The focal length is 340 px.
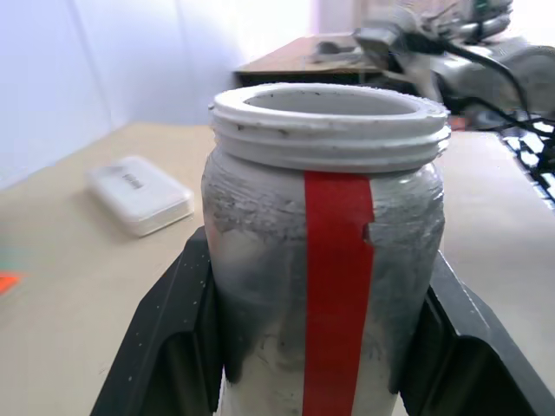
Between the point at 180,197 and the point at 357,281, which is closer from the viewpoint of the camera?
the point at 357,281

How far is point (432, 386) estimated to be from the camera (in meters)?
0.061

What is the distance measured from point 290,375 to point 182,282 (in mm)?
27

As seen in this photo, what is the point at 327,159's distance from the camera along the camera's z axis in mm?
53

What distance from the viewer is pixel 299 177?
55 mm

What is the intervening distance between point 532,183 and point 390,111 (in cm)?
49.3

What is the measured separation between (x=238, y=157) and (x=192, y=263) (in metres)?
0.025

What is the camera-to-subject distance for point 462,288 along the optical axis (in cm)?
6.6

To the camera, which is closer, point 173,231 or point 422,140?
point 422,140

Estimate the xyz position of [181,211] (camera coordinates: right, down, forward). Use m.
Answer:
(-0.122, 0.004, 0.436)

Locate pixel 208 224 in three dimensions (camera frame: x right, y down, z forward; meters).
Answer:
(-0.013, 0.003, 0.063)

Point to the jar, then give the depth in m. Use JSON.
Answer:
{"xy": [326, 250], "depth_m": 0.054}

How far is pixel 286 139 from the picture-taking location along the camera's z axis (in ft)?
0.173

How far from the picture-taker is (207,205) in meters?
0.062

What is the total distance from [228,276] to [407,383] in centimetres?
4.3

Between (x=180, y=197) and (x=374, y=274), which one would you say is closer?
(x=374, y=274)

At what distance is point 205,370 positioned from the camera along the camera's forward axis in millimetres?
62

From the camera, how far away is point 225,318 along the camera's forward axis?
6.7 cm
